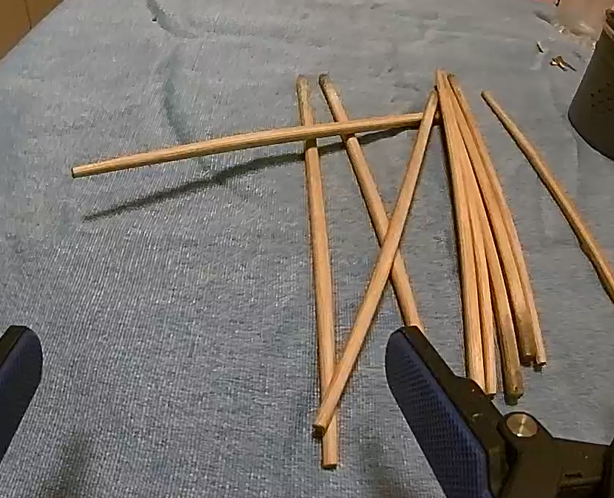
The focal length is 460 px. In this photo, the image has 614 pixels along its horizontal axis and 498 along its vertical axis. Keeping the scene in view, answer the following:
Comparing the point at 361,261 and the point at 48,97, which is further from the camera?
the point at 48,97

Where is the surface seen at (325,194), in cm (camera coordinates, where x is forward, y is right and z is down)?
(23.5, 1.0, -2.8)

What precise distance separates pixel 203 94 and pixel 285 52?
0.287 feet

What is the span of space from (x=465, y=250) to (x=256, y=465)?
0.13 metres

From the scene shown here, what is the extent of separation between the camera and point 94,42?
0.994ft

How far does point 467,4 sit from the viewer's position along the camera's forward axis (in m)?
0.47

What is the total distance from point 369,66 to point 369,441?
27.0 cm

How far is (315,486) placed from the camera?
14.3 cm

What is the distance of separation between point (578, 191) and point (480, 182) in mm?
98

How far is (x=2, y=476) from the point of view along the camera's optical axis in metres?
0.12

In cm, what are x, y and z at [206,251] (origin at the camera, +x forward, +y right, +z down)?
(20.0, -4.5, 0.1)

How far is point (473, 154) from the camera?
0.26 metres

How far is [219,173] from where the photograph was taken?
232 mm

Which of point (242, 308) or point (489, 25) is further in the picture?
point (489, 25)

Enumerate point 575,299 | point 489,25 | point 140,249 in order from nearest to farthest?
1. point 140,249
2. point 575,299
3. point 489,25

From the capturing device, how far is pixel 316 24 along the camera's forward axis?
1.198 ft

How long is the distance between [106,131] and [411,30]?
29.7 centimetres

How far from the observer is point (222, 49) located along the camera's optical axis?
1.031 feet

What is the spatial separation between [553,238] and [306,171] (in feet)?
0.51

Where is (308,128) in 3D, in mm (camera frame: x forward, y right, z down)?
(243, 2, -65)

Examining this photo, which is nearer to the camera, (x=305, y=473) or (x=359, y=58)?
(x=305, y=473)

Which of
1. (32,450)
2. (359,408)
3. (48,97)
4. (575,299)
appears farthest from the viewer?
(48,97)

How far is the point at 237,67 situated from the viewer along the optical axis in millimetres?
301
